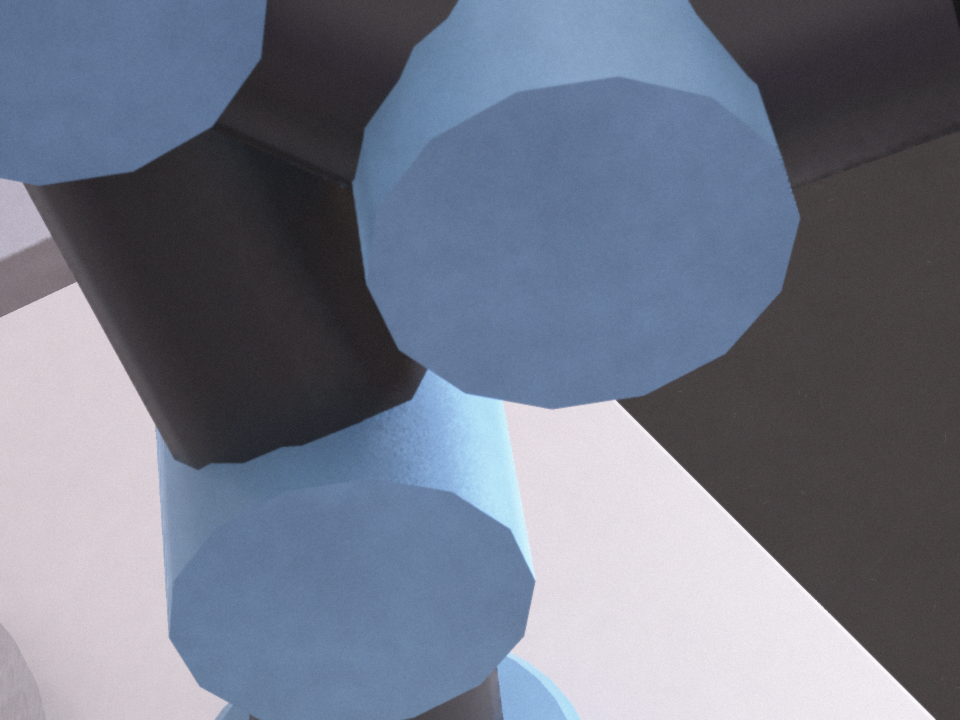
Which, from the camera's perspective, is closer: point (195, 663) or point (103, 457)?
point (195, 663)

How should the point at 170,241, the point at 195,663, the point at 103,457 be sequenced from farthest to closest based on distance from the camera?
the point at 103,457, the point at 195,663, the point at 170,241

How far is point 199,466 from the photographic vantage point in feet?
2.01

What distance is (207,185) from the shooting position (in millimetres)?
555

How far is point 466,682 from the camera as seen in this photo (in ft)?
2.09

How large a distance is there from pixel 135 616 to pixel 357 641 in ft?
0.65

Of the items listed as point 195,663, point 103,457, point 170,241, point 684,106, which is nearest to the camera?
point 684,106

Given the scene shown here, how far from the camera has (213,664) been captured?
62.4 centimetres

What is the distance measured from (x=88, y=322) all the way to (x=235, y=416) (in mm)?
309

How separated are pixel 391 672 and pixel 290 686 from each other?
0.83 inches

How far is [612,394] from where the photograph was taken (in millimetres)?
546

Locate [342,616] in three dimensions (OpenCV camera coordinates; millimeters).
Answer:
(-28, 52, 619)

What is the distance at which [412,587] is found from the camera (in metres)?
0.62

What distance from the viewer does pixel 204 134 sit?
54.8 centimetres

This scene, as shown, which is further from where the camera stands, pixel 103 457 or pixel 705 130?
pixel 103 457

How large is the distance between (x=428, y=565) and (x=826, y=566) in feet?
4.49

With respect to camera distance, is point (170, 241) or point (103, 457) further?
point (103, 457)

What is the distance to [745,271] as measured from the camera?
0.53m

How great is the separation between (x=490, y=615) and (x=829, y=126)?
14.4 cm

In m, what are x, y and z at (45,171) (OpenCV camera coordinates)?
(-0.076, -0.033, 0.531)

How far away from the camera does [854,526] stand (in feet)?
6.49

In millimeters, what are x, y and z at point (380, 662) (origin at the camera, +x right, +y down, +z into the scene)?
(-21, 63, 630)

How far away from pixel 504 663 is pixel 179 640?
0.464 ft
